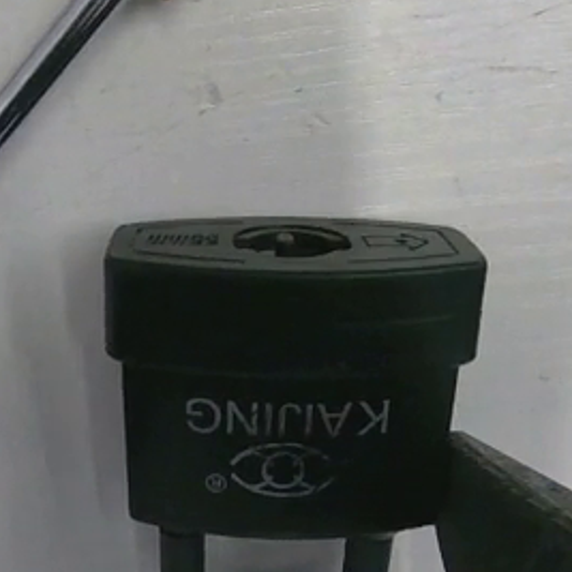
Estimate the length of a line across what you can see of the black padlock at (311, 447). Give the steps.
Actual size ≈ 5.1 cm
Edges: (127, 447), (446, 447)
Size in the image = 446 - 127 = 319 px
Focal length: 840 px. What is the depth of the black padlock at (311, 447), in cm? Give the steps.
Distance from the camera = focal length × actual size / size in the image = 840 × 5.1 / 319 = 13.4 cm
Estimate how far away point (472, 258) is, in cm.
12.3
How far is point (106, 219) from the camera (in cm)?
14.4
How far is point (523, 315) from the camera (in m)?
0.146
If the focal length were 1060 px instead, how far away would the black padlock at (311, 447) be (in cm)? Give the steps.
Distance from the camera = focal length × actual size / size in the image = 1060 × 5.1 / 319 = 16.9 cm
